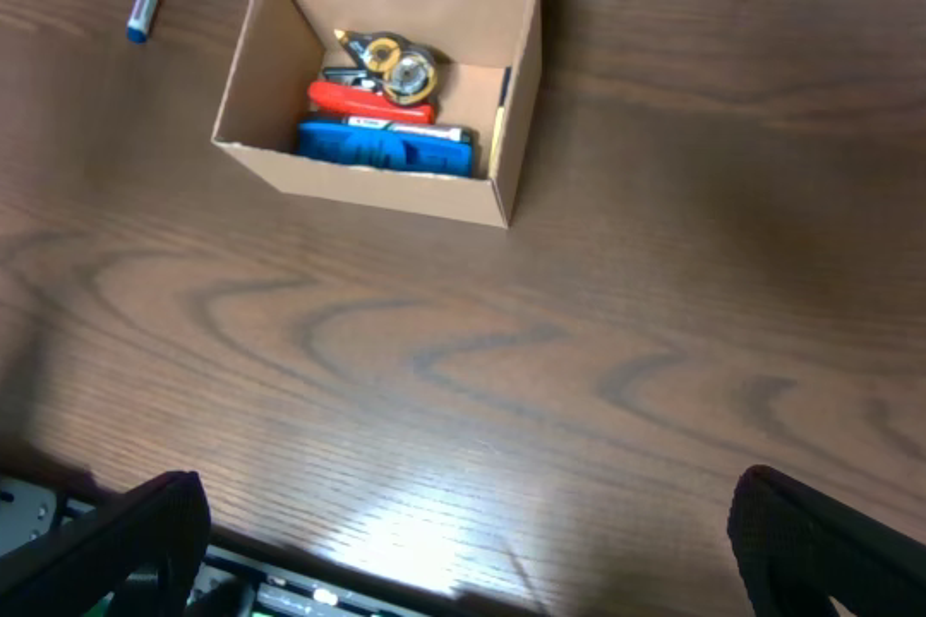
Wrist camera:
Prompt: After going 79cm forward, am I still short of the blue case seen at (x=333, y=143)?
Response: no

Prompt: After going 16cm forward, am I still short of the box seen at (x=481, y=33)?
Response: yes

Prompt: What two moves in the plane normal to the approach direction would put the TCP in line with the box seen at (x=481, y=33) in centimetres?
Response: right by 1.0cm, up by 8.5cm

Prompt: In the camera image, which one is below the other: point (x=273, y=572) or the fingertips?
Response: point (x=273, y=572)

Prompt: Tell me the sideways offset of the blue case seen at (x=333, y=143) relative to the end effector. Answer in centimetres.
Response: left by 10.3cm

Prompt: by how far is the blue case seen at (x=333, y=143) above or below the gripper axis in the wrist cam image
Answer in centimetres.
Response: up by 0.7cm

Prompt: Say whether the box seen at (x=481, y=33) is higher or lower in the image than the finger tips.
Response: higher

